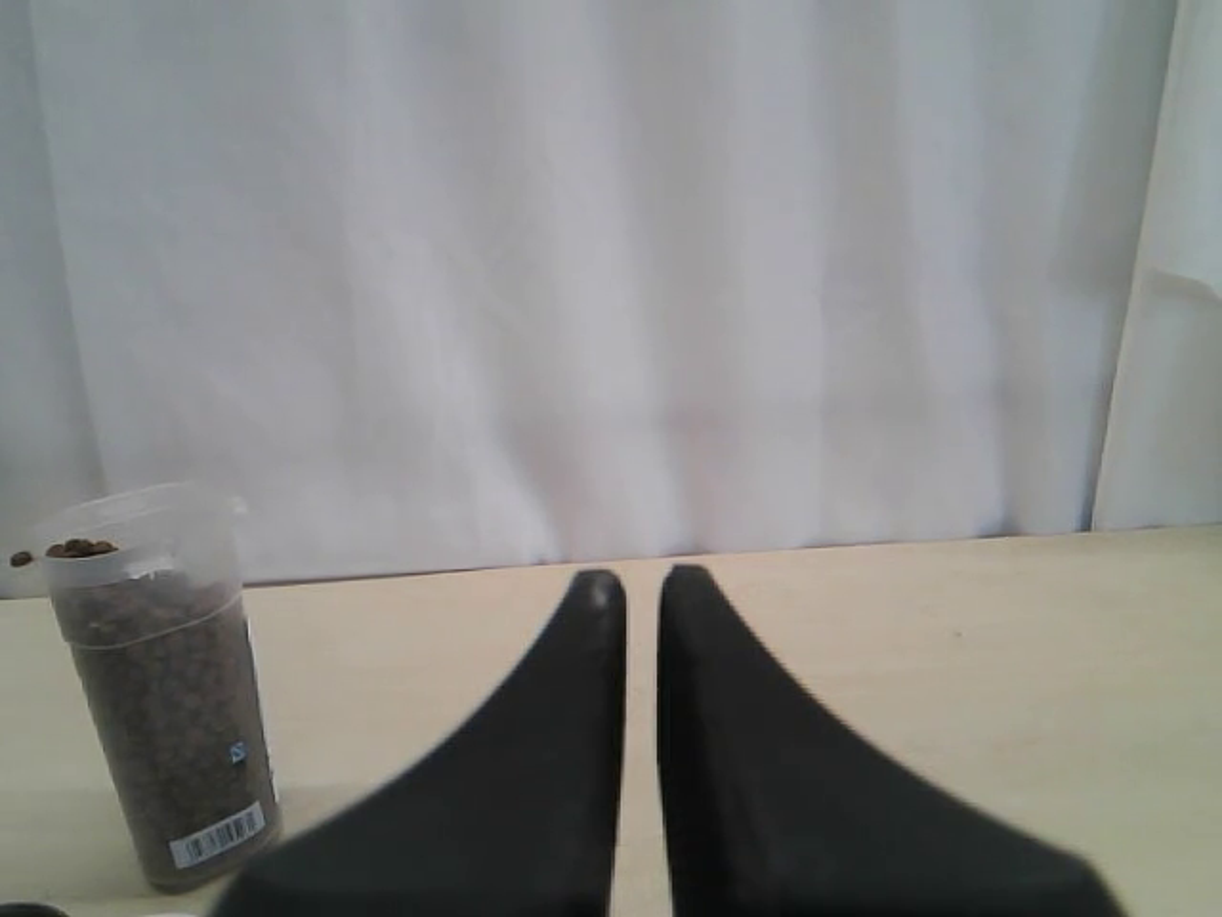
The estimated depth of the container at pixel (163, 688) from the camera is 401 millimetres.
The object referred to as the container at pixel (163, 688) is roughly 180 millimetres long.
